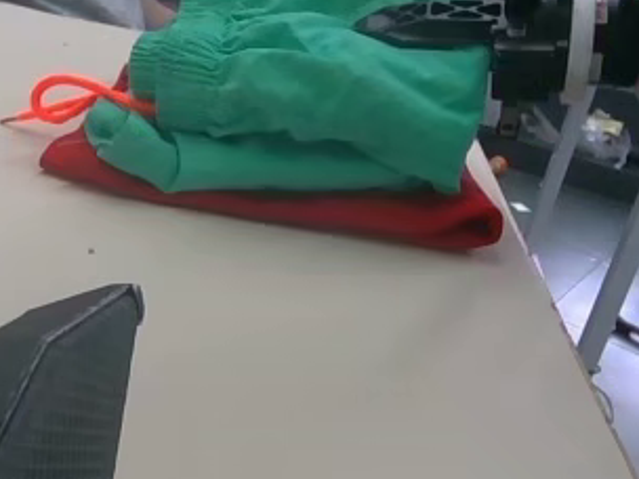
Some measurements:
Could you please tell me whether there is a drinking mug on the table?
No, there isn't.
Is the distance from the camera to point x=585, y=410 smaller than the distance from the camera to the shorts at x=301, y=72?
Yes.
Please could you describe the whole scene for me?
Folded green and red clothing is stacked on a pale table, with a bright orange cord looping out to the left. Dark gripper parts appear at the lower left and upper right. Beyond the table's right edge, a grey floor and metal legs are visible.
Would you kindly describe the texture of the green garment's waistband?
The waistband is gathered into small, puckered ruffles.
